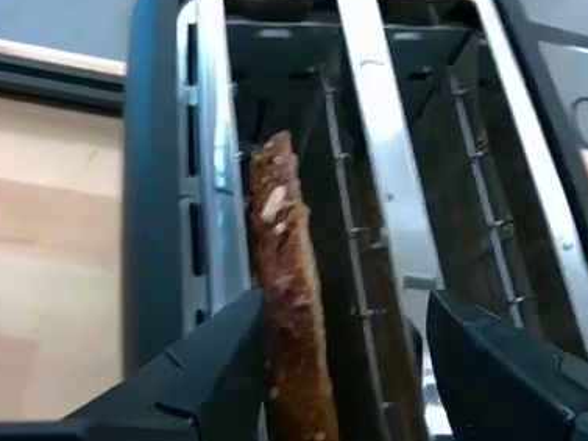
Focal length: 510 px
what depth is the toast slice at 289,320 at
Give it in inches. Approximately 4.8 inches.
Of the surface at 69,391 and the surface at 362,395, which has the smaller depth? The surface at 362,395 is closer.
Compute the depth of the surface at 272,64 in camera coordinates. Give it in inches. It's roughly 6.7 inches from the lens.
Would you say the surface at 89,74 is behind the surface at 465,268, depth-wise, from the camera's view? yes
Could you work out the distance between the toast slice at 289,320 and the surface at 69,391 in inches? About 7.7 inches, straight-line.
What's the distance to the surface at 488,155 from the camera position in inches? The surface at 488,155 sits about 6.6 inches away.
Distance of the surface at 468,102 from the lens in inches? It's 6.9 inches away.
